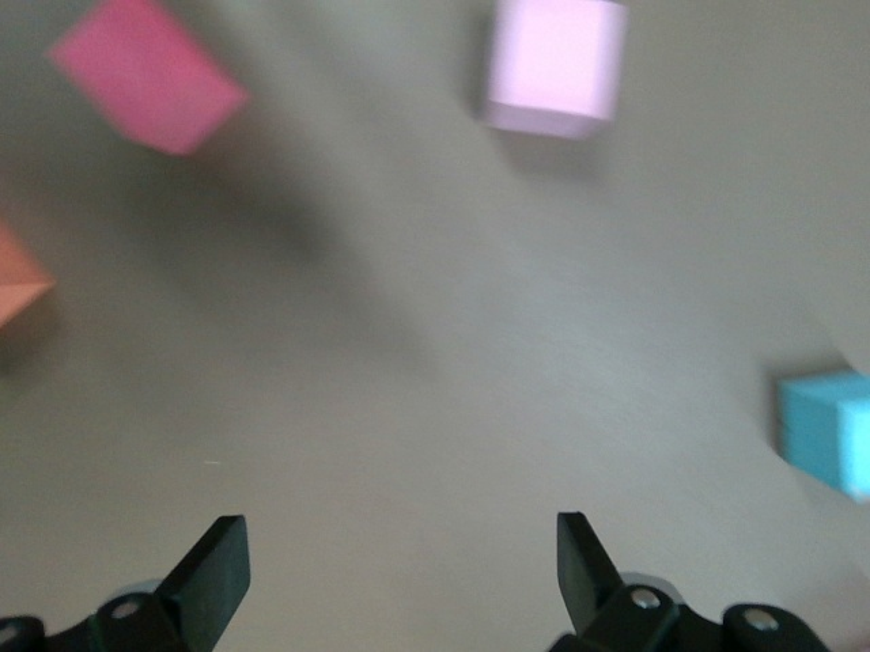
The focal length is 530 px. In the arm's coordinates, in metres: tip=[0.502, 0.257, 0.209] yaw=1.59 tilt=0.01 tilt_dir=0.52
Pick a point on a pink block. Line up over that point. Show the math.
Pink block: pixel (155, 84)
Going straight down, the gripper lands at: (418, 373)
Error right in the image ≈ -0.141 m
Error up in the image ≈ 0.180 m
Image right, in the arm's axes = (cos(yaw), sin(yaw)) = (cos(1.59), sin(1.59)) = (-0.019, 1.000)
Image up, in the arm's axes = (-sin(yaw), cos(yaw)) = (-1.000, -0.019)
Move = error right · image right + error up · image up = -0.141 · (-0.019, 1.000) + 0.180 · (-1.000, -0.019) = (-0.177, -0.144) m
New position = tip + move = (0.502, 0.257) + (-0.177, -0.144) = (0.325, 0.113) m
Distance to move = √((-0.177)² + (-0.144)²) = 0.228 m
Lined up before the move (within 0.02 m)? 0.228 ≥ 0.02, so no
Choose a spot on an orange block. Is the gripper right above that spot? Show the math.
Orange block: pixel (25, 281)
Going straight down, the gripper lands at: (418, 373)
Error right in the image ≈ -0.256 m
Error up in the image ≈ 0.071 m
Image right, in the arm's axes = (cos(yaw), sin(yaw)) = (cos(1.59), sin(1.59)) = (-0.019, 1.000)
Image up, in the arm's axes = (-sin(yaw), cos(yaw)) = (-1.000, -0.019)
Move = error right · image right + error up · image up = -0.256 · (-0.019, 1.000) + 0.071 · (-1.000, -0.019) = (-0.066, -0.257) m
New position = tip + move = (0.502, 0.257) + (-0.066, -0.257) = (0.436, 0.000) m
Distance to move = √((-0.066)² + (-0.257)²) = 0.265 m
Lined up (within 0.02 m)? 0.265 ≥ 0.02, so no
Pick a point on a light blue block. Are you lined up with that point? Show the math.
Light blue block: pixel (823, 408)
Going straight down, the gripper lands at: (418, 373)
Error right in the image ≈ 0.271 m
Error up in the image ≈ -0.021 m
Image right, in the arm's axes = (cos(yaw), sin(yaw)) = (cos(1.59), sin(1.59)) = (-0.019, 1.000)
Image up, in the arm's axes = (-sin(yaw), cos(yaw)) = (-1.000, -0.019)
Move = error right · image right + error up · image up = 0.271 · (-0.019, 1.000) + (-0.021) · (-1.000, -0.019) = (0.016, 0.271) m
New position = tip + move = (0.502, 0.257) + (0.016, 0.271) = (0.518, 0.528) m
Distance to move = √(0.016² + 0.271²) = 0.271 m
Lined up (within 0.02 m)? 0.271 ≥ 0.02, so no
